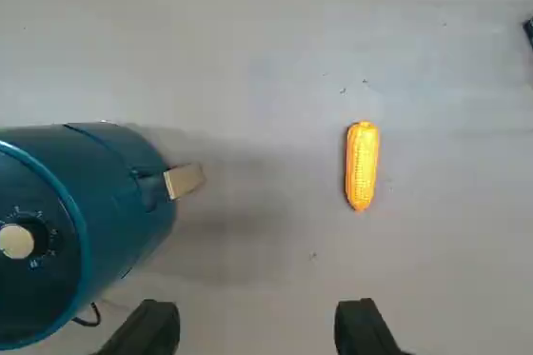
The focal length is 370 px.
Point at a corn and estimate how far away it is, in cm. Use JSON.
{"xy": [362, 137], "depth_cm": 53.1}
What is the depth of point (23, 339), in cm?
36.5
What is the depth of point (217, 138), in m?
0.57
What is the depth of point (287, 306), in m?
0.62
